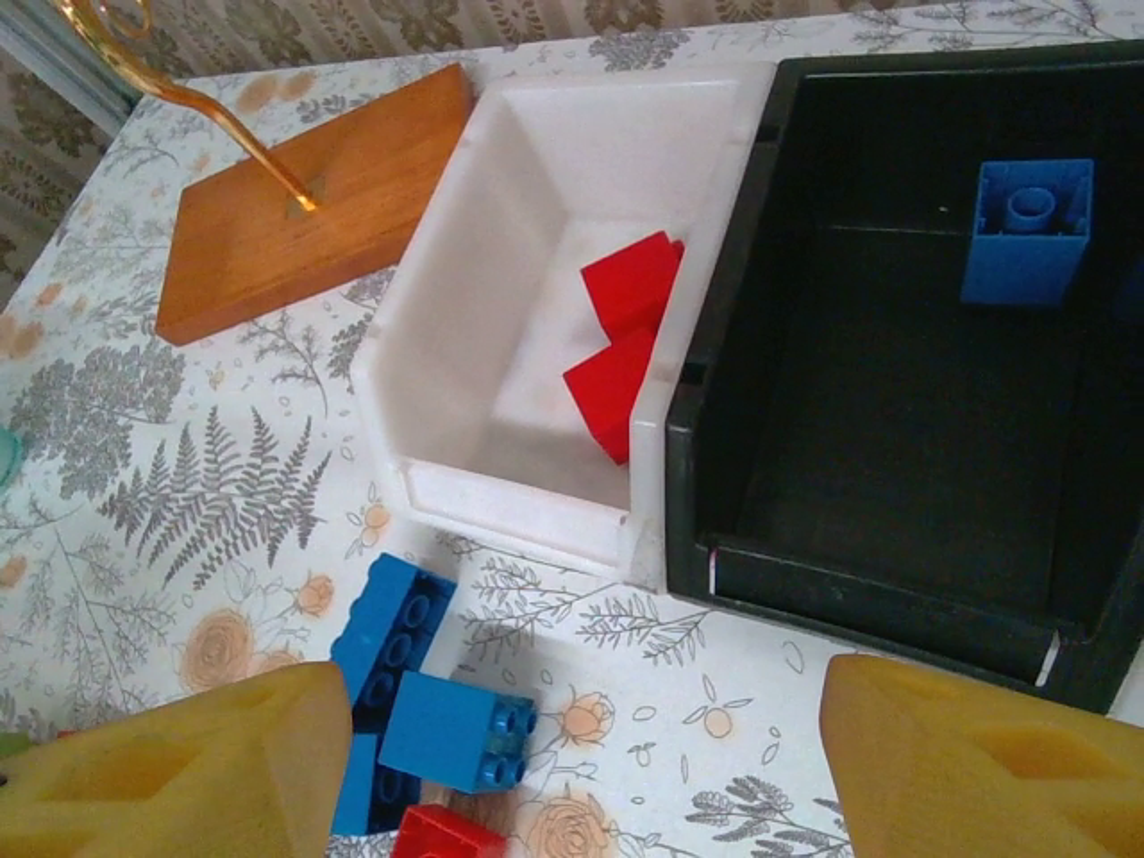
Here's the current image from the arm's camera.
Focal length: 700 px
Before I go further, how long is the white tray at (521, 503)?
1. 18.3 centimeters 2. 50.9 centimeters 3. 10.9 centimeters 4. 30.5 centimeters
1

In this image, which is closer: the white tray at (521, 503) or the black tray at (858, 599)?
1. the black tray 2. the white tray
1

